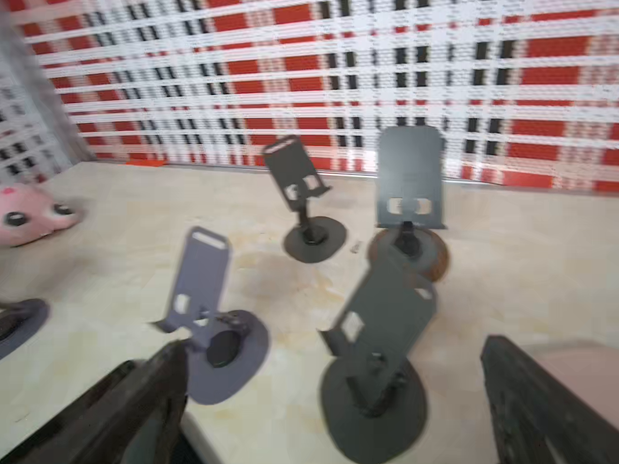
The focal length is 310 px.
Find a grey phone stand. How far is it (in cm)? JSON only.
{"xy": [228, 347], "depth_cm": 28.8}
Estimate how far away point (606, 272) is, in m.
0.308
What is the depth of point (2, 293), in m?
0.400
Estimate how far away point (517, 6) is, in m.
0.378
